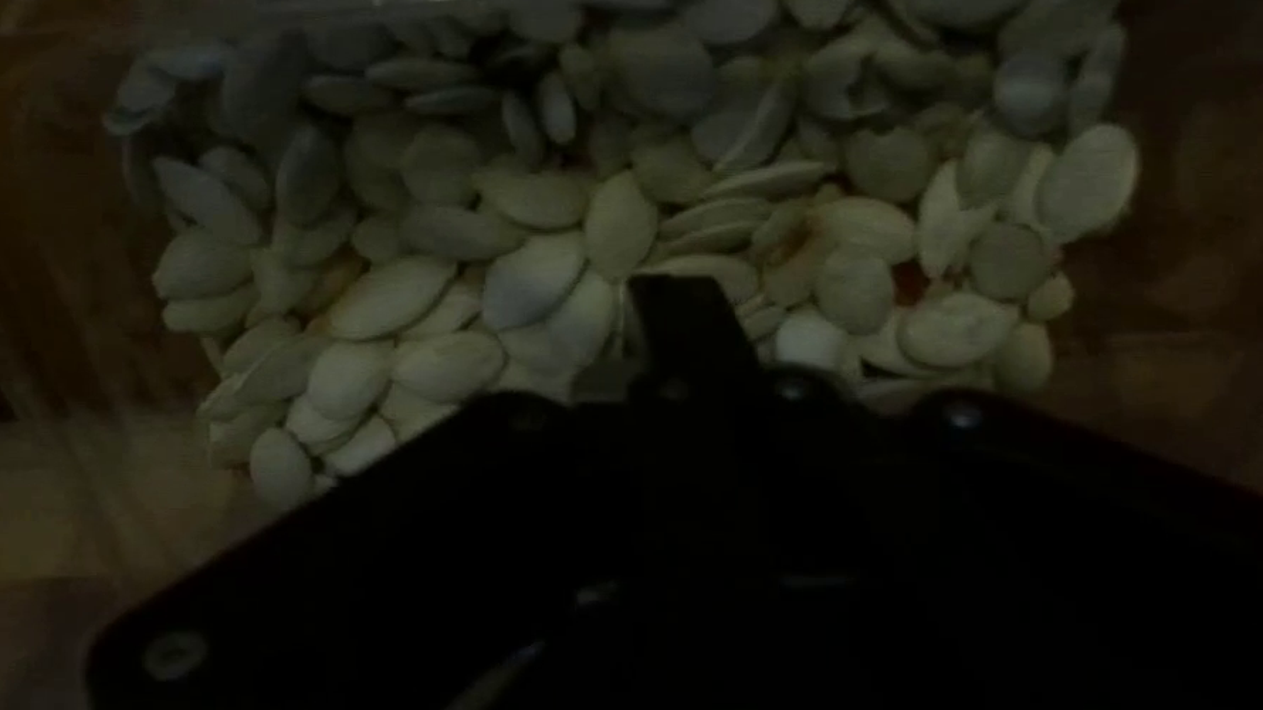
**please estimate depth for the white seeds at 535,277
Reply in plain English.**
Roughly 16.9 cm from the viewpoint.

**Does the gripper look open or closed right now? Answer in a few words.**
It looks closed

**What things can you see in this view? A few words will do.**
Pale flat seeds, a black gripper, a brownish surface

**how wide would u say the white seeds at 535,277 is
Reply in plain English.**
Maybe 1.2 cm.

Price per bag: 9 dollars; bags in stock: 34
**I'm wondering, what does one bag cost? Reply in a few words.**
9 dollars

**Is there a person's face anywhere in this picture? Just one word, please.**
No

